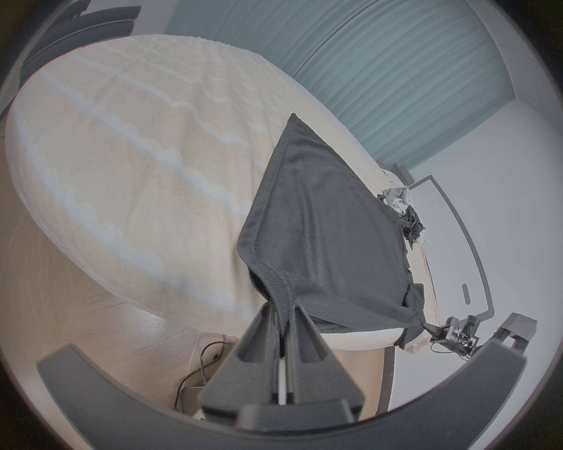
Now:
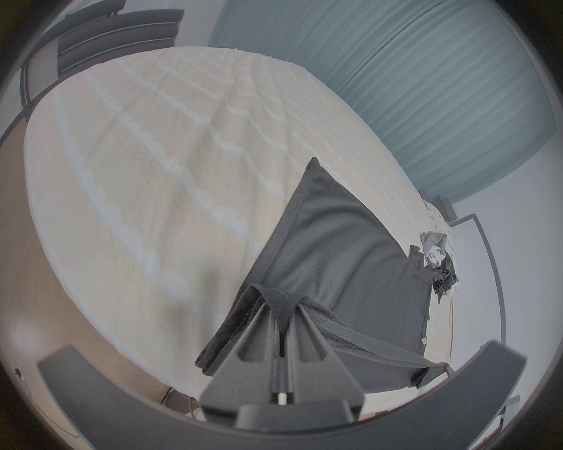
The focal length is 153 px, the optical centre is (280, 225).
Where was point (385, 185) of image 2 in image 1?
[346, 148]
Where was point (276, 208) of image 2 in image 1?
[271, 144]
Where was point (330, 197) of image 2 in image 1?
[308, 144]
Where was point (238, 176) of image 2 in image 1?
[238, 119]
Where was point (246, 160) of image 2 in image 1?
[240, 111]
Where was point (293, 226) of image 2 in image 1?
[287, 156]
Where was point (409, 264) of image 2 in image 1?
[380, 207]
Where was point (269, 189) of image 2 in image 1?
[262, 131]
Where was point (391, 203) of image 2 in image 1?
[354, 161]
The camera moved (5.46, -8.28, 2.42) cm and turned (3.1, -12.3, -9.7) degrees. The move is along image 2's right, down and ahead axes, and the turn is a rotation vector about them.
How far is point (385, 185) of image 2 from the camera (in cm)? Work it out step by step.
Match in image 1: (346, 148)
Lens distortion: too large to triangulate
Depth by eye ≈ 47.5 cm
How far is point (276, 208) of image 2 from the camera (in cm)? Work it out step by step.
Match in image 1: (271, 144)
Lens distortion: too large to triangulate
Depth by eye ≈ 18.3 cm
